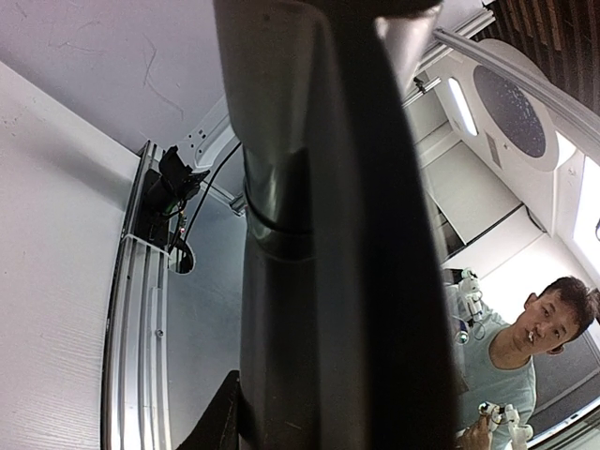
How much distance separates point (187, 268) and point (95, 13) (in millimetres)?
565

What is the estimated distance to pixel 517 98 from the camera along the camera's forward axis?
2198 millimetres

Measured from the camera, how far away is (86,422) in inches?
10.90

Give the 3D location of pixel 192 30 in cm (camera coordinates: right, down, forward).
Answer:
(-20.5, -39.0, 56.0)

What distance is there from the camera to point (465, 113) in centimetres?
388.4

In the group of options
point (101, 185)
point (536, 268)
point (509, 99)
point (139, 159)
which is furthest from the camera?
point (536, 268)

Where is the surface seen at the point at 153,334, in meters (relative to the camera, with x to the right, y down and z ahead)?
(-0.214, 0.177, 0.440)

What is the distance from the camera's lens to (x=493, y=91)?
100.82 inches

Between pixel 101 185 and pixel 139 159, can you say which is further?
pixel 139 159

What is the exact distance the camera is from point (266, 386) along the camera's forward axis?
0.072 metres

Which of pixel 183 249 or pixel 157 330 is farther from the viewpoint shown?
pixel 183 249

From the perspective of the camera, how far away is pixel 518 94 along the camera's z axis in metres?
2.120

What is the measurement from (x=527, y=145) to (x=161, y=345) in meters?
3.539

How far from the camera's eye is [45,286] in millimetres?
341

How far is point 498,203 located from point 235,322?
15.451 feet

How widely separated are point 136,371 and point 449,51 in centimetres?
91.6

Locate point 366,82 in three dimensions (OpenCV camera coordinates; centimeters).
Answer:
(1.1, -1.9, 4.2)

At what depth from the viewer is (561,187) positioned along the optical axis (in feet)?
8.910

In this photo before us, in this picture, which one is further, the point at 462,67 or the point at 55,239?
the point at 462,67

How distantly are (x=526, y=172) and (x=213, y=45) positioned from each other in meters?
4.078

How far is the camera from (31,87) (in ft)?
1.579

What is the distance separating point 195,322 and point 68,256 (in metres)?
0.248

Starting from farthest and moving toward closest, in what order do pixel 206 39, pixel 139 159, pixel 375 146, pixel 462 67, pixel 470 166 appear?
pixel 470 166
pixel 462 67
pixel 139 159
pixel 206 39
pixel 375 146
